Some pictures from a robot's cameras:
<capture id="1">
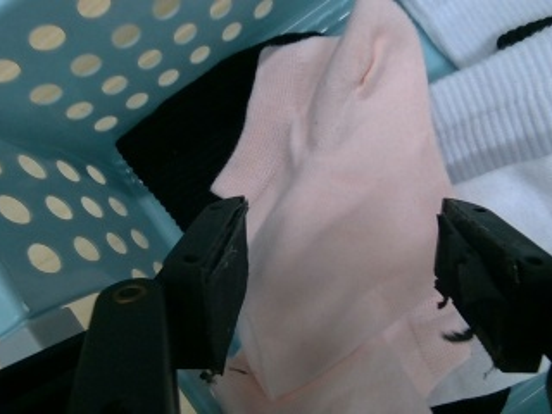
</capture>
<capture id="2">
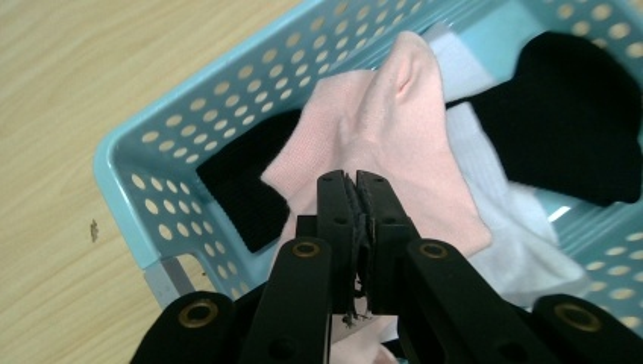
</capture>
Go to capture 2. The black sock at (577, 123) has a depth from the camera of 201 mm.
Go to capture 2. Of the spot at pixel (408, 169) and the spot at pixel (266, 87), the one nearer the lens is the spot at pixel (408, 169).
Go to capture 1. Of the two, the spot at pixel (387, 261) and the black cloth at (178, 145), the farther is the black cloth at (178, 145).
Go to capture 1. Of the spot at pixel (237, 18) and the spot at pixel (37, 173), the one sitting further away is the spot at pixel (237, 18).
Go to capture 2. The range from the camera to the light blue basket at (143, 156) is 178 mm.
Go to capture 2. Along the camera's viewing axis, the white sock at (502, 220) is 185 mm out.
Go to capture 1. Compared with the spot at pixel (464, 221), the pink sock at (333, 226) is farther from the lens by 38 mm.
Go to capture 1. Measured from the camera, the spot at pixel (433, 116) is 139 mm away.
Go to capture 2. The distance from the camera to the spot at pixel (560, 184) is 198 mm.
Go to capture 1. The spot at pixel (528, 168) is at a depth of 119 mm.
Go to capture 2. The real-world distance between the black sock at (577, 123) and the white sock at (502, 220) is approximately 82 mm.
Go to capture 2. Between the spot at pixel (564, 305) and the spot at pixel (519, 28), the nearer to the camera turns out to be the spot at pixel (564, 305).
